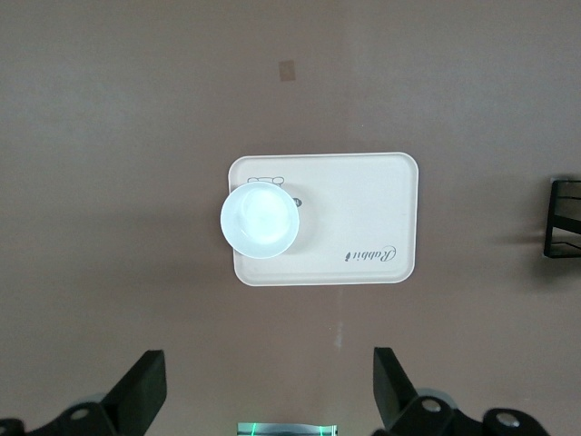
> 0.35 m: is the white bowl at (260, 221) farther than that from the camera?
yep
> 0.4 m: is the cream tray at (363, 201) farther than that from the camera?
yep
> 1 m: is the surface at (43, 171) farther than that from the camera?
nope
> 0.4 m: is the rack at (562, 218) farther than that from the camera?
yep
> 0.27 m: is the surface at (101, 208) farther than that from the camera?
yep
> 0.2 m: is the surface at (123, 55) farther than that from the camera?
yep
